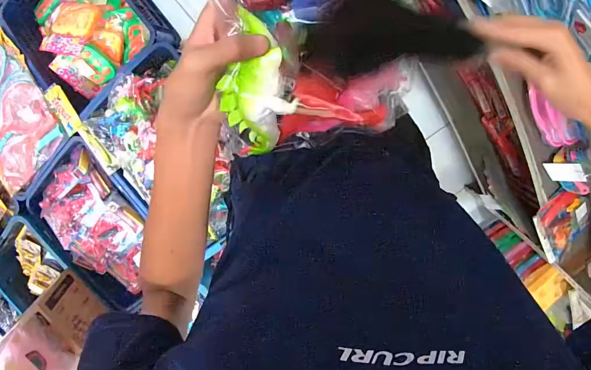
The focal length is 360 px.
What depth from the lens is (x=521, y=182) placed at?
3.671 ft

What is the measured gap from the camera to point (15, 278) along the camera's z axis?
1.29 metres

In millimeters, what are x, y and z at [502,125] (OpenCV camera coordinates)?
(660, -204, 1006)

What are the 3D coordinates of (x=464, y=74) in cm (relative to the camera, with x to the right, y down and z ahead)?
(52.8, -36.0, 101.0)

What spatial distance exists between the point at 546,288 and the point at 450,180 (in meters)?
0.74

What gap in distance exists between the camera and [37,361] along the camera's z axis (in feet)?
2.44

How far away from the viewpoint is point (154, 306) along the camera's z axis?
342mm

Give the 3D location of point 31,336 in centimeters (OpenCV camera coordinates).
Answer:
(-81.9, 43.6, 80.1)

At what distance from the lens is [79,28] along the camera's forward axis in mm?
917

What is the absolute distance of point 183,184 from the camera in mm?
313

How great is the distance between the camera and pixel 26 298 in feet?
4.39

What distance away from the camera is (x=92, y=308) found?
3.553 ft

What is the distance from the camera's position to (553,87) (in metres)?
0.23
